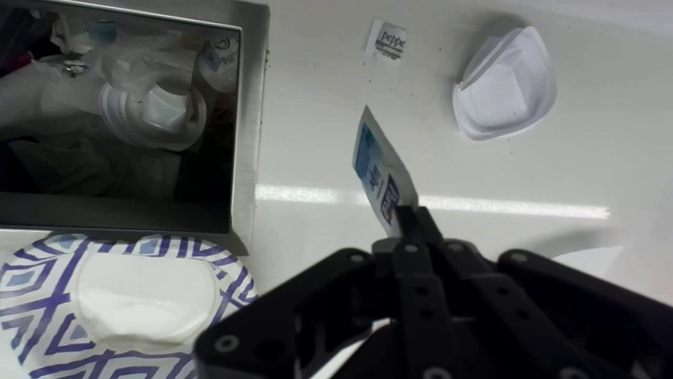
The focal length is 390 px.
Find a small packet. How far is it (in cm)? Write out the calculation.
Location: (386, 41)
Edges: (369, 35), (404, 46)
Size in pixels = sqrt((404 - 369)**2 + (46 - 35)**2) = 37 px
True size ~ 2.8 cm
Distance = focal length * true size / size in pixels = 390 * 2.8 / 37 = 29.5 cm
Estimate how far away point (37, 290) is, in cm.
26.8
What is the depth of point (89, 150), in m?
0.465
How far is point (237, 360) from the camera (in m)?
0.081
